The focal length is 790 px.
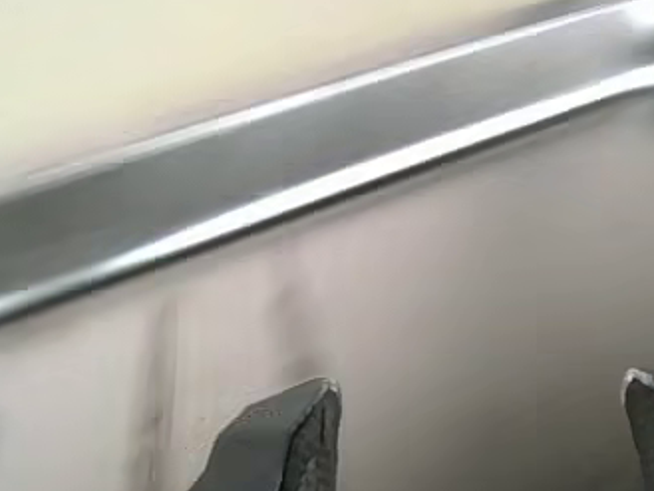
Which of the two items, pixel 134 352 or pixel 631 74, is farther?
pixel 631 74

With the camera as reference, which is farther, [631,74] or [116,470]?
[631,74]

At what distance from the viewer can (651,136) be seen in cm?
23.2

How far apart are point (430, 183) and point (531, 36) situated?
5.3cm

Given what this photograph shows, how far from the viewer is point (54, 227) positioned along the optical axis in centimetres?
18.9

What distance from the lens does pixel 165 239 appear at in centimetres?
19.7

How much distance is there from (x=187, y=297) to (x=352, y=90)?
0.070m

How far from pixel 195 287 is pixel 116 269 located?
0.74 inches

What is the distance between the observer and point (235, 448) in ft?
0.251

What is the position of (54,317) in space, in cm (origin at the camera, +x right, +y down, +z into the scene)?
(-6.3, 1.7, 18.9)

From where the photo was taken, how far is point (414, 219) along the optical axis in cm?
21.0

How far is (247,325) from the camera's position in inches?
7.42

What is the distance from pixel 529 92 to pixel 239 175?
0.289 ft

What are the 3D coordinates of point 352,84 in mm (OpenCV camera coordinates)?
(7, -43, 214)

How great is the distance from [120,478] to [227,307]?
0.157 ft

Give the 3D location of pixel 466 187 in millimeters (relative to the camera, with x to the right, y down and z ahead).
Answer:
(39, -16, 218)

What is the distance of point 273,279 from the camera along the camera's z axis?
197 millimetres

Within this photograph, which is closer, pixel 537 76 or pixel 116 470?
pixel 116 470

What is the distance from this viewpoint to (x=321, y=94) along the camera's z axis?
21.1 cm

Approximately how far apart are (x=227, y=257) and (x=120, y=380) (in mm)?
41

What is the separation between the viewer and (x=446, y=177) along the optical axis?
22.0cm
